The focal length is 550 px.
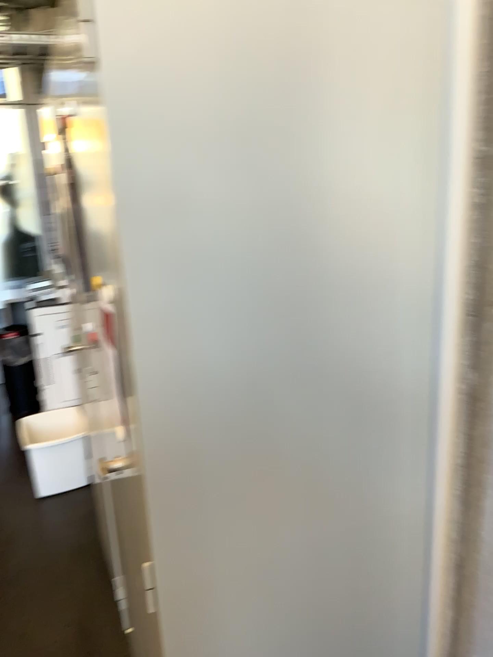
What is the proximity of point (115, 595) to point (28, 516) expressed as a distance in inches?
35.2

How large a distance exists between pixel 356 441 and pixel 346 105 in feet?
1.71

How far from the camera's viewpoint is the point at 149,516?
804mm

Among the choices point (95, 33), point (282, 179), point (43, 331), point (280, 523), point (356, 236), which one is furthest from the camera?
point (43, 331)

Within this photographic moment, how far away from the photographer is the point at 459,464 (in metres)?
0.90

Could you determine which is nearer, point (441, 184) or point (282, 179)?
point (282, 179)

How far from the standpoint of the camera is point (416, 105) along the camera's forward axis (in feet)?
2.63

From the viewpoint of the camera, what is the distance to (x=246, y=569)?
89 cm

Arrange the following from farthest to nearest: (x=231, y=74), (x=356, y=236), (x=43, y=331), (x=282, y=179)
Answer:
(x=43, y=331)
(x=356, y=236)
(x=282, y=179)
(x=231, y=74)

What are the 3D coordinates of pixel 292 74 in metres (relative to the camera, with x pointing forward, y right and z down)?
(0.72, 0.06, -0.33)

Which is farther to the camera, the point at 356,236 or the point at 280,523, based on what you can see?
the point at 280,523

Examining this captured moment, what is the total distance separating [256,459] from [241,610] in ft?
0.90

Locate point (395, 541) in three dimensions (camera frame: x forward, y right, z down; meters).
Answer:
(1.00, 0.27, 0.40)

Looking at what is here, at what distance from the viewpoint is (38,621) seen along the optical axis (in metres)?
2.03

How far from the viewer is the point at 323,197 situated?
0.78 metres

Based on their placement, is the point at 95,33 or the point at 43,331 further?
the point at 43,331

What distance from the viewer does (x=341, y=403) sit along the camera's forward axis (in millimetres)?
873

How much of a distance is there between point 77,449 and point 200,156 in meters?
2.51

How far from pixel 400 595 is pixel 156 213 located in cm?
84

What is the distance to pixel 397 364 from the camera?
912 mm

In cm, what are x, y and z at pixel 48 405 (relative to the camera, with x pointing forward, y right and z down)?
(318, -114, 49)

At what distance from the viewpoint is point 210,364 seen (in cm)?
78

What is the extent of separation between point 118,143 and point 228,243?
0.19 m
